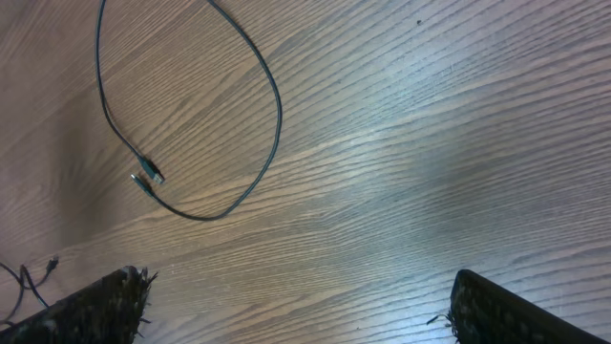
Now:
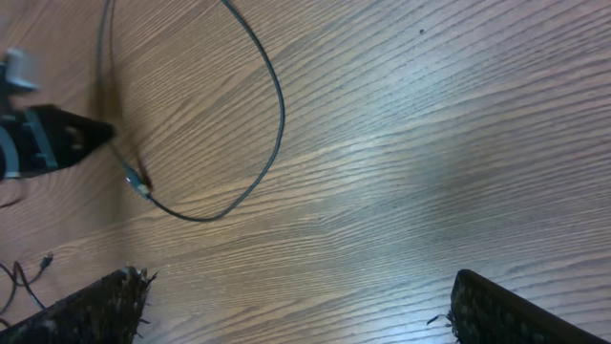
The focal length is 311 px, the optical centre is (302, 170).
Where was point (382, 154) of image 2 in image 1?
[382, 147]
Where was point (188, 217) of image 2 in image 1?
[192, 216]
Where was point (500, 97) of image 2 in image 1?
[500, 87]
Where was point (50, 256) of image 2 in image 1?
[55, 259]
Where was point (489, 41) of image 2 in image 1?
[487, 30]
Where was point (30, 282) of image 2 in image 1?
[36, 285]
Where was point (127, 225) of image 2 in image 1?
[130, 226]
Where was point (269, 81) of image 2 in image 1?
[266, 78]
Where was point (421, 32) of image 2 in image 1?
[418, 22]
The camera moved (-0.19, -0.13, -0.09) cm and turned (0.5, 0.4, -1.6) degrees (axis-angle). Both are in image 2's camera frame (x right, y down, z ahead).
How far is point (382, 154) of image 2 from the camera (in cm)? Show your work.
Match in image 1: (382, 147)
Lens distortion: small
Without the rotation = (382, 147) rotated by (-0.5, -0.4, 1.6) degrees = (380, 152)
Shift in x = 380 - 382 = -2 px, too small to triangulate
Estimated depth: about 31.8 cm
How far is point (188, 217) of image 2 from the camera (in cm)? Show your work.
Match in image 1: (192, 216)
Lens distortion: small
Without the rotation = (192, 216) rotated by (-0.5, -0.4, 1.6) degrees = (188, 216)
Shift in y = 216 - 217 = -1 px, too small to triangulate
Estimated depth: about 42.6 cm
